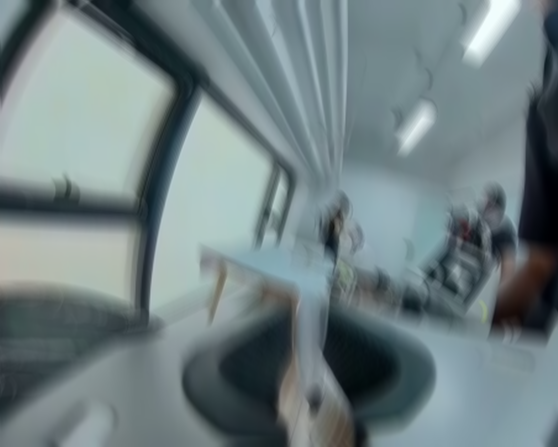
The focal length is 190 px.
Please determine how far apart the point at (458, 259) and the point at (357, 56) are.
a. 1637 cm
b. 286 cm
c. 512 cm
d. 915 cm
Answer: b
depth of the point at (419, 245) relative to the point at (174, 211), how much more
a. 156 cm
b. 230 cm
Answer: b
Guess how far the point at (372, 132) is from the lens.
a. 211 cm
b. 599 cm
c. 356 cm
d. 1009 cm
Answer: c
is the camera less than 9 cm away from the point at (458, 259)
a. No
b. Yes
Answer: a
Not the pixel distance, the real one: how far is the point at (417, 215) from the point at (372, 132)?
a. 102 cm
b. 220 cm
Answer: b
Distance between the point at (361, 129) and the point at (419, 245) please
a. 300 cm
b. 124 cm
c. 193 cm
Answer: a
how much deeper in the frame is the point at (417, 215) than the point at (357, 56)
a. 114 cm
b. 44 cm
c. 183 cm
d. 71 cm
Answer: c
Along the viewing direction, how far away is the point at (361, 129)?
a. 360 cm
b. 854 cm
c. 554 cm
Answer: a
